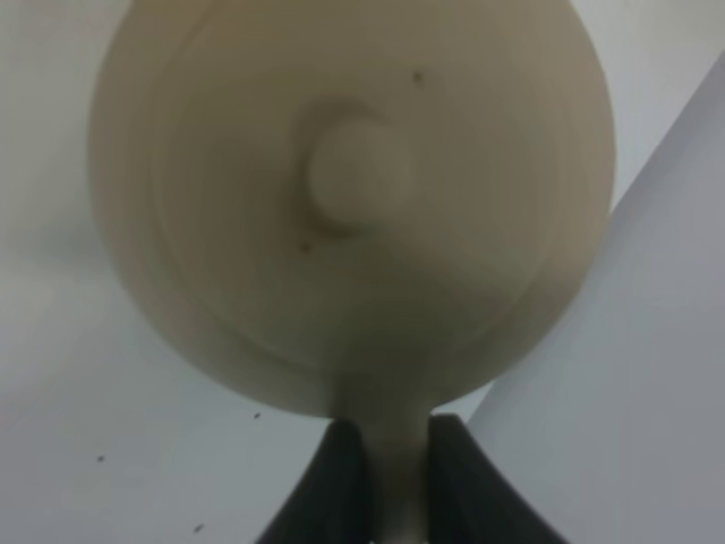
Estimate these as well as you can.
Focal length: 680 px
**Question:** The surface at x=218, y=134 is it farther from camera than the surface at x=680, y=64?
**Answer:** No

